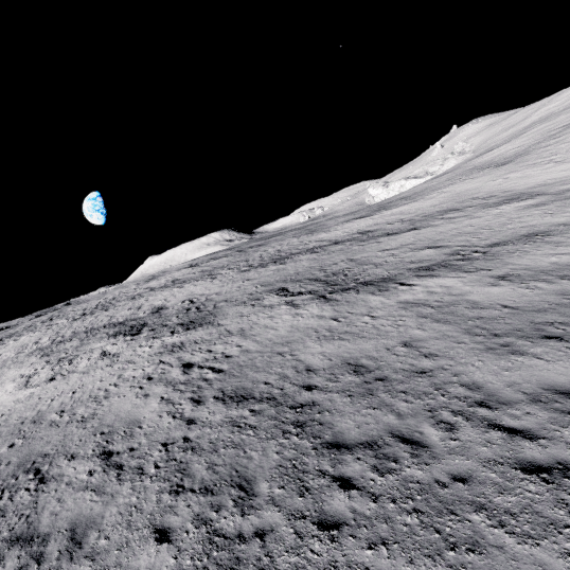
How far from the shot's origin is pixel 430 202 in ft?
140

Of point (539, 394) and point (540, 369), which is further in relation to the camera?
point (540, 369)

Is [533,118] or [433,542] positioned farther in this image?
[533,118]

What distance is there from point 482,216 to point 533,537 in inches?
1110

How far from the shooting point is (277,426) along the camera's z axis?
9.64 m

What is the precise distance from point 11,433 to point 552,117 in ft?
293

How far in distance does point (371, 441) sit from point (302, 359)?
211 inches

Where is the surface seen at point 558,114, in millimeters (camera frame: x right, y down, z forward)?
(49335, -30406, 65040)

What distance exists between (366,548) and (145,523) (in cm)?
499

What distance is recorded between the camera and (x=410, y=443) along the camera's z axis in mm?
7889

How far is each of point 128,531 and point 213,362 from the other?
8.17 m

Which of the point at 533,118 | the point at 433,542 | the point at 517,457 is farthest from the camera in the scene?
the point at 533,118

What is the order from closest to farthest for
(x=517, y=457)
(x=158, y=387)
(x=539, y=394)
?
(x=517, y=457) < (x=539, y=394) < (x=158, y=387)

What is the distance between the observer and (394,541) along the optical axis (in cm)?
578

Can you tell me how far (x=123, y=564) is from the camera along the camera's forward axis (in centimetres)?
653

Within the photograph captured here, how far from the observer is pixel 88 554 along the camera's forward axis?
6956 mm

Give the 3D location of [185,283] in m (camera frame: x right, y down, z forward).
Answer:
(-12.84, -0.05, 43.34)

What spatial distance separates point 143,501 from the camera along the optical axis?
26.4ft

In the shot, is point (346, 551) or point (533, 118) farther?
point (533, 118)

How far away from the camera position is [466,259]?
66.5ft

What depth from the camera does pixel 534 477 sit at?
642 cm

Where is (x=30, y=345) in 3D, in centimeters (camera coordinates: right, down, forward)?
(-2930, 709, 3758)

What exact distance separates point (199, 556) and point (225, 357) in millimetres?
9412
